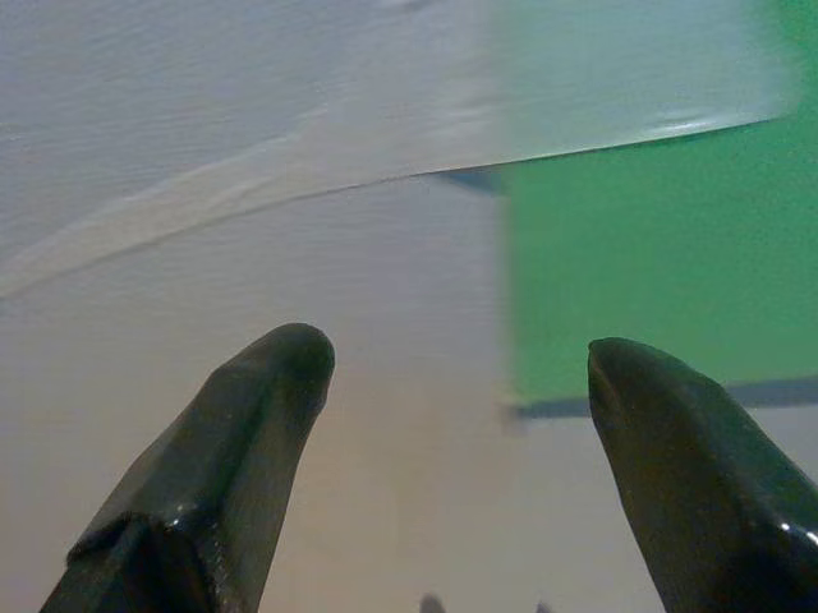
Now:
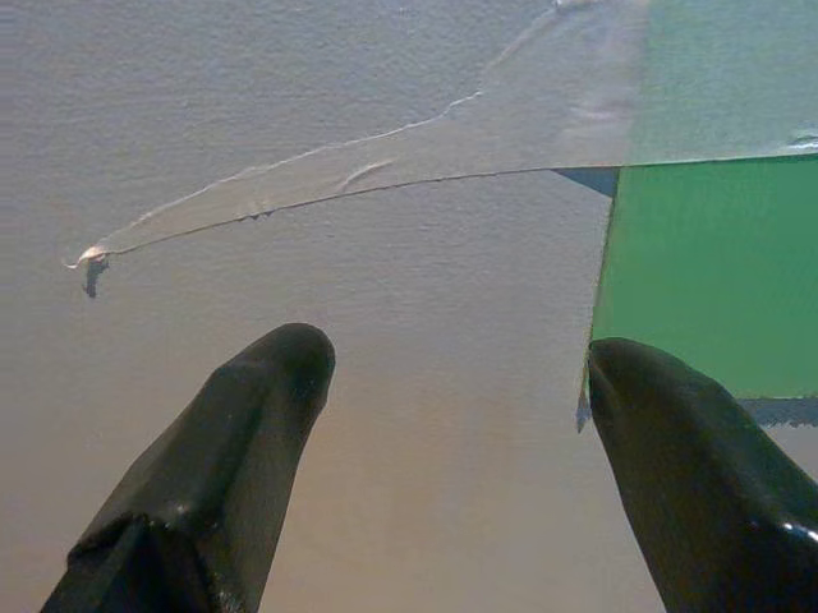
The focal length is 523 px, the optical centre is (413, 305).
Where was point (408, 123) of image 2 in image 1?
[273, 140]
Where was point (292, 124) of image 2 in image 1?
[157, 153]
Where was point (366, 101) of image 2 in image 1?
[225, 123]
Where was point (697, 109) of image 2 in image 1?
[569, 96]
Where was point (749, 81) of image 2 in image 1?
[618, 62]
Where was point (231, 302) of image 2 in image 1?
[144, 330]
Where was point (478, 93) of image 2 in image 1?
[336, 103]
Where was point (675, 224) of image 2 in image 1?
[572, 217]
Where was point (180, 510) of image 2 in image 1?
on the gripper
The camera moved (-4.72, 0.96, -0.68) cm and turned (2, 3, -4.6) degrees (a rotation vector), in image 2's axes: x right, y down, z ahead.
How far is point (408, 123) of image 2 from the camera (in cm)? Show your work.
Same point in image 1: (273, 140)
Lens distortion: small
Without the rotation = (273, 140) rotated by (-2, -3, 4.6) degrees = (258, 146)
Shift in x = 258 - 408 = -150 px
Pixels from centre = 258 - 413 = -155 px
Depth = (focal length * move right - pixels from centre * move ahead) / shift = (523 * (-4.72) - (-155) * (-0.68)) / (-150) = (-2468.56 - 105.4) / (-150) = -2573.96 / (-150) = 17.2 cm
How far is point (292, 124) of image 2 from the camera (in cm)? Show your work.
Same point in image 1: (157, 153)
Lens distortion: small
Without the rotation = (157, 153) rotated by (-2, -3, 4.6) degrees = (138, 147)
Shift in x = 138 - 292 = -154 px
Pixels from centre = 138 - 413 = -275 px
Depth = (focal length * move right - pixels from centre * move ahead) / shift = (523 * (-4.72) - (-275) * (-0.68)) / (-154) = (-2468.56 - 187) / (-154) = -2655.56 / (-154) = 17.2 cm
